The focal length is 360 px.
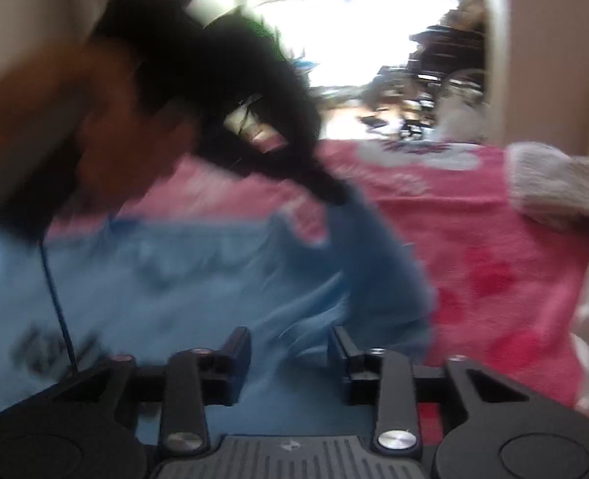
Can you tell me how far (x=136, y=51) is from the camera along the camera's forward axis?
145 millimetres

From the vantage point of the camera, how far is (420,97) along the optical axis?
1882 millimetres

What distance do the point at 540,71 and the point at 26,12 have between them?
6.993 ft

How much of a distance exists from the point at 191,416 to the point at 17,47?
1.736 m

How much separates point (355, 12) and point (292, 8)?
0.526 m

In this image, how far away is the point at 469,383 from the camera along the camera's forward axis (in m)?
0.072

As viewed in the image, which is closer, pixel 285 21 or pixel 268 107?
pixel 268 107

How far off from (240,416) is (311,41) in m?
3.141

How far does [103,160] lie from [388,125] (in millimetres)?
2170

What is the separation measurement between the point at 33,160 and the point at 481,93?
1896 mm

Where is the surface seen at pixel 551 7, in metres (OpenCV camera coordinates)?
(0.969, -0.887, 0.915)

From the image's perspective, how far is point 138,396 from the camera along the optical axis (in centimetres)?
7.8

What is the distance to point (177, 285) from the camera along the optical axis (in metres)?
0.306

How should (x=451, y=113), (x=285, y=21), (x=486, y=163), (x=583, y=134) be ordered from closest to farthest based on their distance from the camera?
(x=486, y=163) → (x=583, y=134) → (x=451, y=113) → (x=285, y=21)

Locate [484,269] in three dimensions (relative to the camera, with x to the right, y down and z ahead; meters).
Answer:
(0.174, 0.027, 0.302)

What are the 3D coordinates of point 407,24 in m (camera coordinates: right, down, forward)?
(0.895, -1.713, 2.448)

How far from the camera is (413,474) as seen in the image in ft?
0.155

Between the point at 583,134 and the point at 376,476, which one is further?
the point at 583,134

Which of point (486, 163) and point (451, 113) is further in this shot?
point (451, 113)

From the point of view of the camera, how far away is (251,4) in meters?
2.244

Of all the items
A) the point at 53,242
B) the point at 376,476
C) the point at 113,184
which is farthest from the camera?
the point at 53,242

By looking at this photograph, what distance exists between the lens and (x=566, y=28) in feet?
3.029

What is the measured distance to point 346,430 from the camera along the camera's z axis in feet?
0.576
